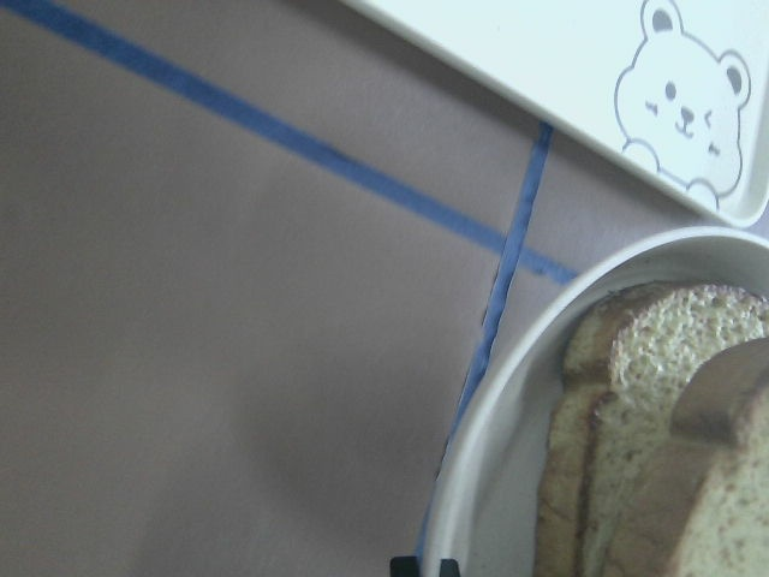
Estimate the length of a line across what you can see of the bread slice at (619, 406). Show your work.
Physical span ≈ 9.3 cm
Opposite edges: (537, 525), (705, 284)
Span in pixels = √((705 − 537)² + (525 − 284)²) = 294 px
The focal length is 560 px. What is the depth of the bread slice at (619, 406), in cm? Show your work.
Depth = focal length × physical span / span in pixels = 560 × 9.3 / 294 = 17.7 cm
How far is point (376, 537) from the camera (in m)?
0.246
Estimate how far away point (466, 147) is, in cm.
26.8
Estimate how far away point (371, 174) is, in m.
0.246
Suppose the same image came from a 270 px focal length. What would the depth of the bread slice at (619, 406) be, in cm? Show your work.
Depth = focal length × physical span / span in pixels = 270 × 9.3 / 294 = 8.5 cm
